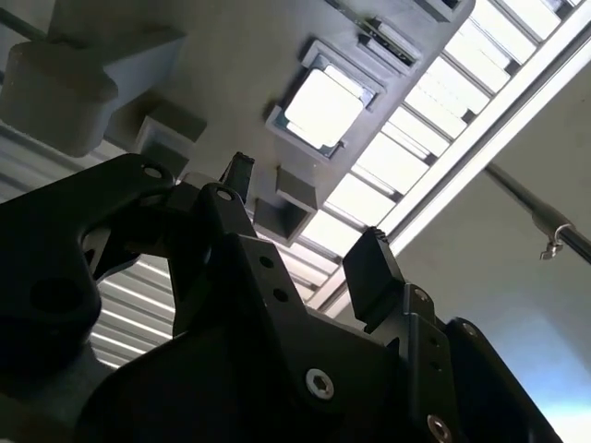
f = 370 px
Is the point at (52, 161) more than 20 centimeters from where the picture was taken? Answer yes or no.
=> yes
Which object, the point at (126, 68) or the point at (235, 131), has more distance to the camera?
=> point at (235, 131)
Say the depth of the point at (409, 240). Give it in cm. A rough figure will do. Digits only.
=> 32
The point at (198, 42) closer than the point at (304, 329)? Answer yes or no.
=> no
